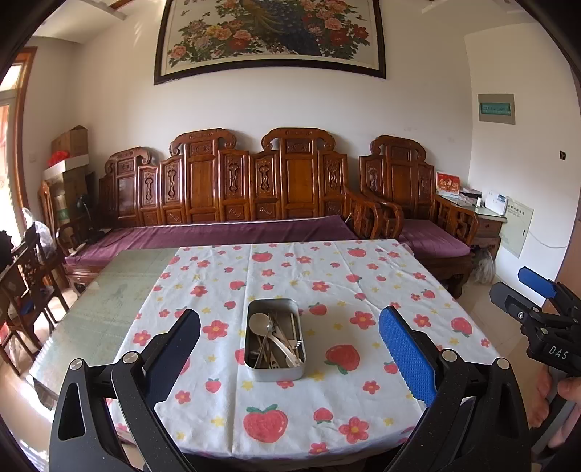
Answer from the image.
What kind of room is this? It looks like a living room with carved wooden seating around a large table.
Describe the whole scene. A table with a printed cloth stands in a bright room, with a container of utensils on it. Carved dark wooden seats line the back, below a large framed floral picture. Black gripper parts with blue tips show in the foreground, and a hand holds another device at the right.
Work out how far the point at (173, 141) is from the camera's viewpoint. around 53.9 inches
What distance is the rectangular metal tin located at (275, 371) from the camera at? around 14.8 inches
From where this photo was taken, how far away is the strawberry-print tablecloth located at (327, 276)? around 29.2 inches
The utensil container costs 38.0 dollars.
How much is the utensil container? 38.0 dollars
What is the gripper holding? Nothing
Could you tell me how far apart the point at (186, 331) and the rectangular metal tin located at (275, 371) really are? around 13.5 inches
